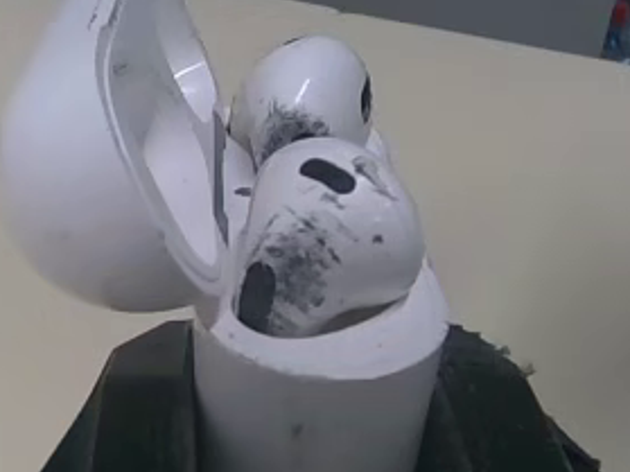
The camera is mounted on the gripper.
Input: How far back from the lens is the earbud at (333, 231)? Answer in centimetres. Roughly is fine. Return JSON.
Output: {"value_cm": 6}
